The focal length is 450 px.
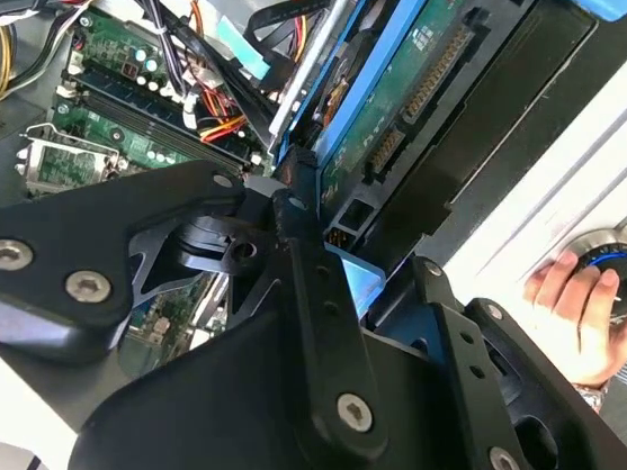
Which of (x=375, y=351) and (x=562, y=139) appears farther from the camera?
(x=562, y=139)

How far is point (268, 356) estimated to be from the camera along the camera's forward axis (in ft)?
0.243

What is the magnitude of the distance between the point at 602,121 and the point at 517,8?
0.328 m

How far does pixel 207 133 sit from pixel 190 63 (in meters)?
0.046

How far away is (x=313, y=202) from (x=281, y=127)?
93 mm

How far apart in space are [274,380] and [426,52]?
82mm

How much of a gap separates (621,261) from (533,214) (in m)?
0.084

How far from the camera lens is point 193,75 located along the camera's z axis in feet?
0.890

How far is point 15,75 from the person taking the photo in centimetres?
32.5

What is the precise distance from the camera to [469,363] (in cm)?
8.5

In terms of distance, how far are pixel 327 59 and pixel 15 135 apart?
0.840ft

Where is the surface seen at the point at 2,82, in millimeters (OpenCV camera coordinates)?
(-222, -109, 310)

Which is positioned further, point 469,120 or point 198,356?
point 469,120

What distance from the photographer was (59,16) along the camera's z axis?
11.71 inches

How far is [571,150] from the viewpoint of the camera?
0.371 m

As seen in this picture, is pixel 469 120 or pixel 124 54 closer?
pixel 469 120

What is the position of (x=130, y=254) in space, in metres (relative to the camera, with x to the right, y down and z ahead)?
(-0.035, 0.004, 0.084)

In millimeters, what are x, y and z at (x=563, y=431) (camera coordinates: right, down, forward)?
(50, 39, 90)

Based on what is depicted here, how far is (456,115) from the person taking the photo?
0.106 m

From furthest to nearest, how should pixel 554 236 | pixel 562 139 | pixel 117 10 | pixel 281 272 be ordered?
1. pixel 554 236
2. pixel 562 139
3. pixel 117 10
4. pixel 281 272

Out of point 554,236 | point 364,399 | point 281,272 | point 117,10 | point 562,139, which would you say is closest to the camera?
point 364,399

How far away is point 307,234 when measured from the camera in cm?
11.0

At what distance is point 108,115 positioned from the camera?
0.331m
